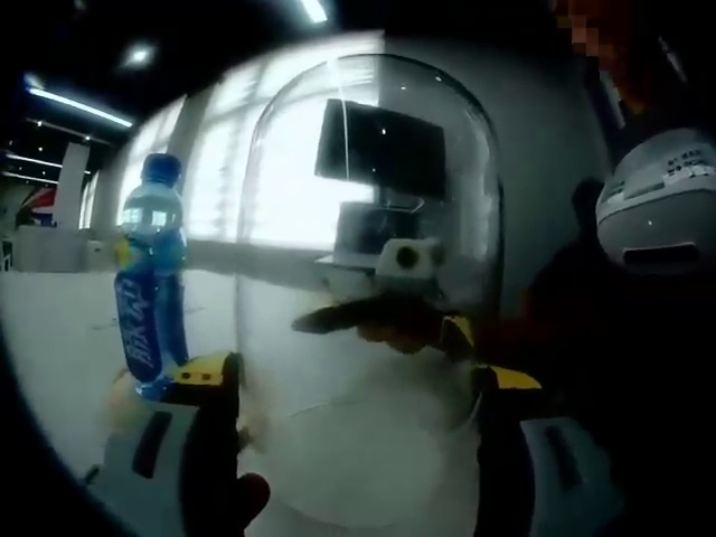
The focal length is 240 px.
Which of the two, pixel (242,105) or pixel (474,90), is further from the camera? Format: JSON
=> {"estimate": "pixel (242,105)"}
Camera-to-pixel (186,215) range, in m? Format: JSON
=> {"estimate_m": 1.57}
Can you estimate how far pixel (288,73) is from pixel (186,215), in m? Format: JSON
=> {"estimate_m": 1.46}
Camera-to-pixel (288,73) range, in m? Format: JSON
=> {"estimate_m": 1.37}
